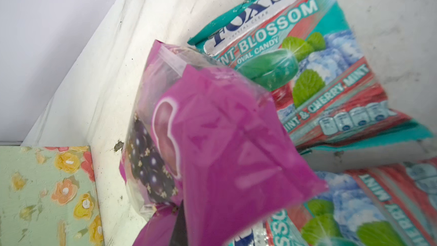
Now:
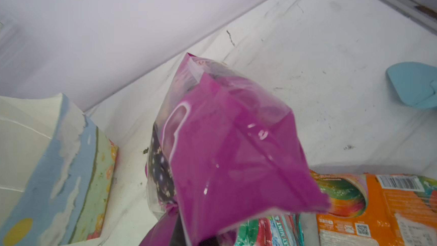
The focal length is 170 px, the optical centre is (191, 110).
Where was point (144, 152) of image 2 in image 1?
[115, 149]
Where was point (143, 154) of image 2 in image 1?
[115, 152]
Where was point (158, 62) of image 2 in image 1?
[106, 10]
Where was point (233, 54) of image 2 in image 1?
out of view
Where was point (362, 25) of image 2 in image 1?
out of view
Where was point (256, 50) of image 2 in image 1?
out of view
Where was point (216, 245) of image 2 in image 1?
on the gripper
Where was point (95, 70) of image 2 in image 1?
[19, 51]
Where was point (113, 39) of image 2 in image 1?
out of view
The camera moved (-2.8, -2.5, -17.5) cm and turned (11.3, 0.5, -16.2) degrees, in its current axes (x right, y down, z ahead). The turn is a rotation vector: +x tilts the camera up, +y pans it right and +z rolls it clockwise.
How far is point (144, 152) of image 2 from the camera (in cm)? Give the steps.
Match in image 1: (115, 149)
Lens distortion: small
Corrected for the turn = (115, 149) rotated by (-11.3, -0.5, 16.2) degrees = (96, 161)
Shift in x = 96 - 144 = -48 px
Pixels from centre = 96 - 191 = -95 px
Depth = (focal length * move right - pixels from centre * move ahead) / shift = (170 * (-2.8) - (-95) * (-17.5)) / (-48) = (-476 - 1662.5) / (-48) = -2138.5 / (-48) = 44.6 cm
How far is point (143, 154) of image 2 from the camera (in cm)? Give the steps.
Match in image 1: (115, 152)
Lens distortion: small
Corrected for the turn = (115, 152) rotated by (-11.3, -0.5, 16.2) degrees = (95, 164)
Shift in x = 95 - 143 = -48 px
Pixels from centre = 95 - 191 = -96 px
Depth = (focal length * move right - pixels from centre * move ahead) / shift = (170 * (-2.8) - (-96) * (-17.5)) / (-48) = (-476 - 1680) / (-48) = -2156 / (-48) = 44.9 cm
